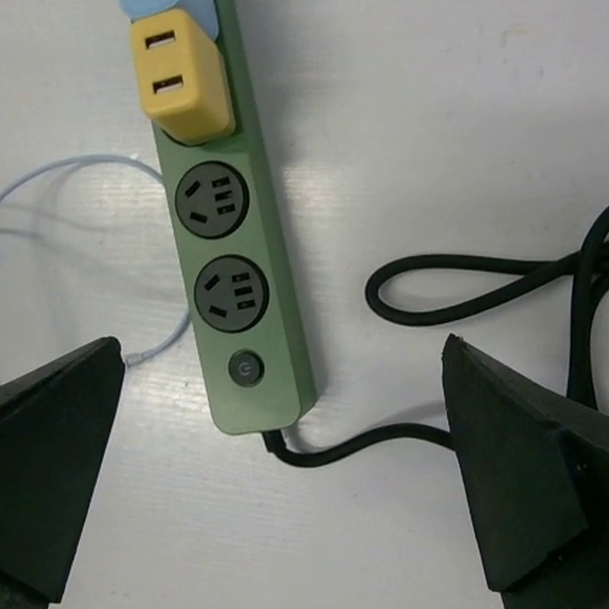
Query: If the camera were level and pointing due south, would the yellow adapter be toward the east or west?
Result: east
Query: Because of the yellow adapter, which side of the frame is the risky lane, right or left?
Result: left
